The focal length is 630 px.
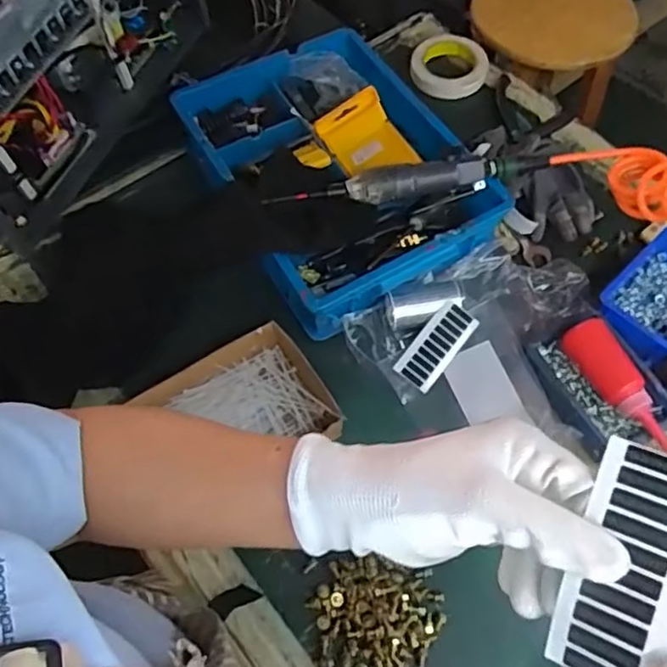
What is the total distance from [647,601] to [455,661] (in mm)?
371

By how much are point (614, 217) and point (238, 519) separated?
660mm

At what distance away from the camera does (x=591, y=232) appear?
78.9cm

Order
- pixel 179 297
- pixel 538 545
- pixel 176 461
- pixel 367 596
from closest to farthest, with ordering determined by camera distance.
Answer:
pixel 538 545
pixel 176 461
pixel 367 596
pixel 179 297

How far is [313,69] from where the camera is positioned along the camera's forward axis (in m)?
0.84

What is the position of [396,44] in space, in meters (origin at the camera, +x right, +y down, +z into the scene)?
(0.100, -0.458, 1.001)

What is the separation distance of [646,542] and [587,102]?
1118 mm

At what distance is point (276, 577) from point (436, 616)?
15.5cm

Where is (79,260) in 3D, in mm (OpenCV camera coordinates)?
(-315, -91, 782)

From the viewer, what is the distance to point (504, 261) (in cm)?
76.2

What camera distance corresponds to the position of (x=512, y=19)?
3.655 feet

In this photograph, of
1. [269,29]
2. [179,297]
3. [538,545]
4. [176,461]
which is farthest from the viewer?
[269,29]

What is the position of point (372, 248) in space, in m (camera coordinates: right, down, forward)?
(0.046, -0.100, 0.738)

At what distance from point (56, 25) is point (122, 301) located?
1.110 ft

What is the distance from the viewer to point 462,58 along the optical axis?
3.167ft

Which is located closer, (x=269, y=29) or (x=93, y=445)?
(x=93, y=445)

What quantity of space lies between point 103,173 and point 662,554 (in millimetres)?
834

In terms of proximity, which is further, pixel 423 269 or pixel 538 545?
pixel 423 269

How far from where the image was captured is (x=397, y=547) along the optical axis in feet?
0.98

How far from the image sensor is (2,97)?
0.72 m

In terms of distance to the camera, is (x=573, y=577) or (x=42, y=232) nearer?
(x=573, y=577)

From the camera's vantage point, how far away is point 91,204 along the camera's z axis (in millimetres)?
810

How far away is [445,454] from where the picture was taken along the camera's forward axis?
28.3 cm
